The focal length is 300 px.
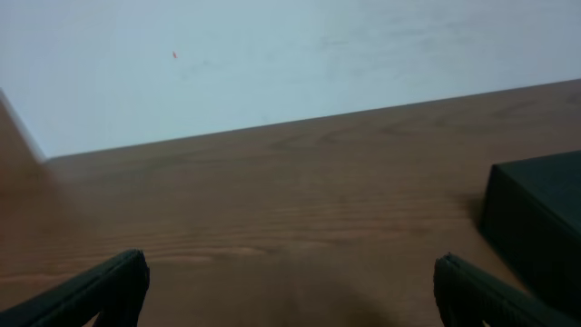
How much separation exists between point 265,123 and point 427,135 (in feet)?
1.013

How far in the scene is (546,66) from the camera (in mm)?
566

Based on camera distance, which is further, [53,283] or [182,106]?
[182,106]

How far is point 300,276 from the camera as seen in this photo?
29.2cm

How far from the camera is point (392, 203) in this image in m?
0.360

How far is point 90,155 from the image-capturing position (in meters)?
0.631

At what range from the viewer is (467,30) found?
52.8 centimetres

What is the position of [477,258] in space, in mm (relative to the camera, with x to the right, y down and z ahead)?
(176, 90, 278)

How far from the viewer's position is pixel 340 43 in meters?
0.535

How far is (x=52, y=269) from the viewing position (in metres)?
0.353

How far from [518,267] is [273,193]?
0.281m

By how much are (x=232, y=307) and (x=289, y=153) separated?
0.917ft

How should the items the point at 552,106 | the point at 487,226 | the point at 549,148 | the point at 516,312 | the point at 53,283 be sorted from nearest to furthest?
the point at 516,312 < the point at 487,226 < the point at 53,283 < the point at 549,148 < the point at 552,106

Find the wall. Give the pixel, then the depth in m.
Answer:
[271,54], 0.543 m

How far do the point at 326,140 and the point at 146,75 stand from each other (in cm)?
36.4

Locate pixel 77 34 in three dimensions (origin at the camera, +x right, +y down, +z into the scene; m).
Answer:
(-0.387, -0.233, 0.524)

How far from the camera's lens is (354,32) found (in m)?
0.526

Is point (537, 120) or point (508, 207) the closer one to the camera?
point (508, 207)
